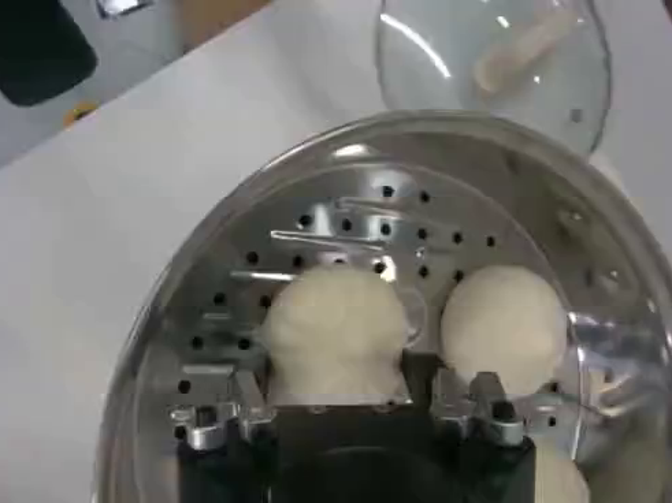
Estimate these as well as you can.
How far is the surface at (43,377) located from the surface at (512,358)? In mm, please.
The distance is about 332 mm.
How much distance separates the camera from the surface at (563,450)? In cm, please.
The surface at (563,450) sits about 28.9 cm away.
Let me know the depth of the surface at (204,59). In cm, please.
Estimated at 38.4 cm.
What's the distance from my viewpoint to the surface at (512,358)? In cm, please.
Looks like 23.6 cm.
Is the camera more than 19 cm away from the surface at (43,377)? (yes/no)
Yes.
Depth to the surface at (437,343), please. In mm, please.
Estimated at 268 mm.
